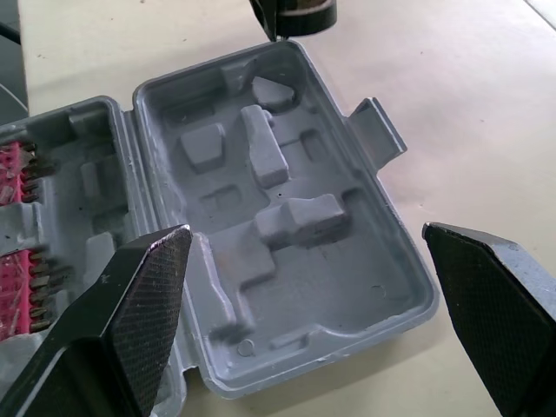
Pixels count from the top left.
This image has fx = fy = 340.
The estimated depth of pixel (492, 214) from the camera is 19.6 centimetres.
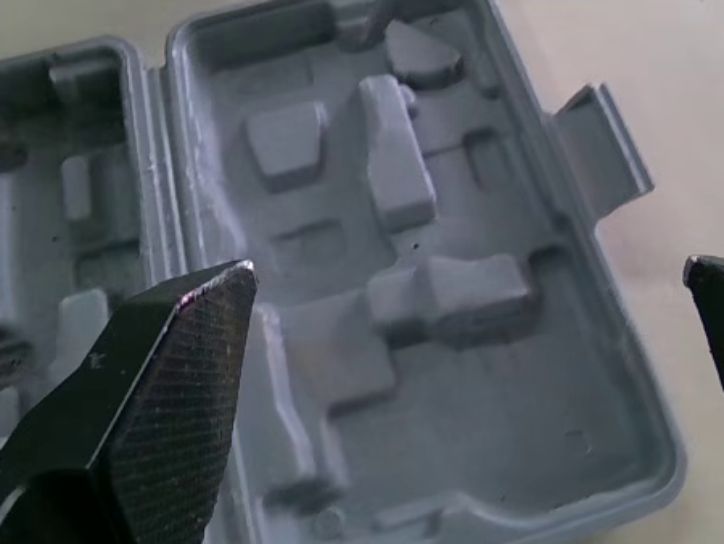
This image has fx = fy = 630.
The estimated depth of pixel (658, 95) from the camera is 22.0 centimetres.
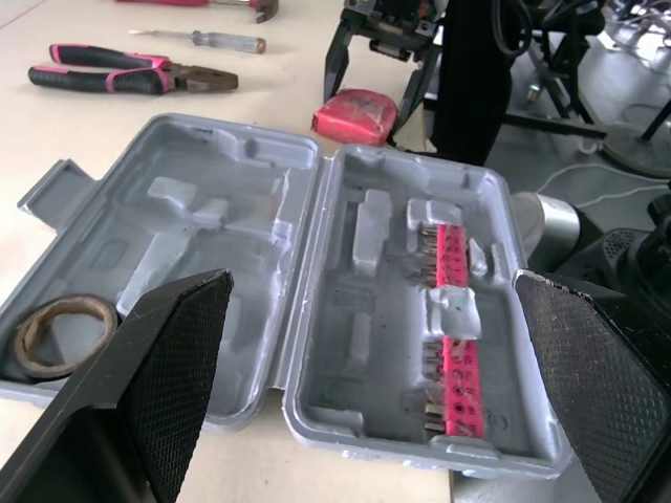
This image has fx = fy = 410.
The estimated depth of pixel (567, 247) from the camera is 36.9 centimetres.
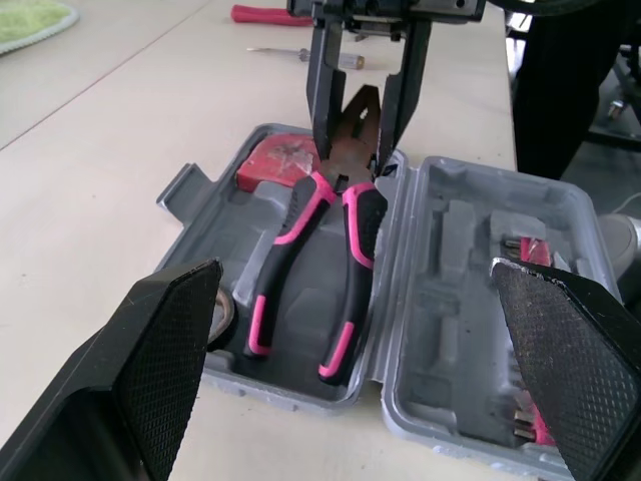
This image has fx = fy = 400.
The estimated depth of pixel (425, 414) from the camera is 16.5 centimetres.
